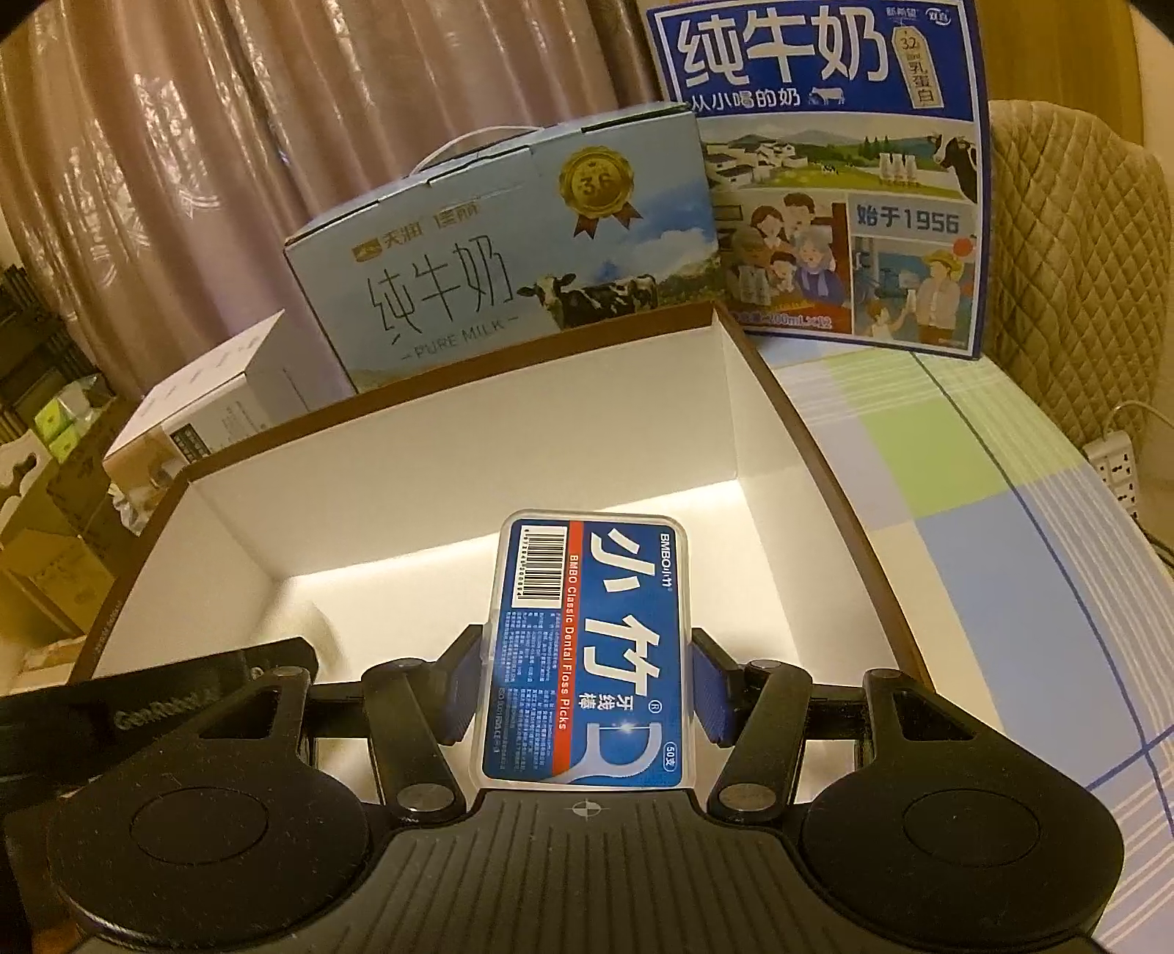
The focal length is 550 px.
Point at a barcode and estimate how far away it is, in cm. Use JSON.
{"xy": [540, 544], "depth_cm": 14.0}
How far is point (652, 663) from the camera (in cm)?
12.0
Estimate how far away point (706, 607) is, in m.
0.27
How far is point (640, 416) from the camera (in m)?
0.28
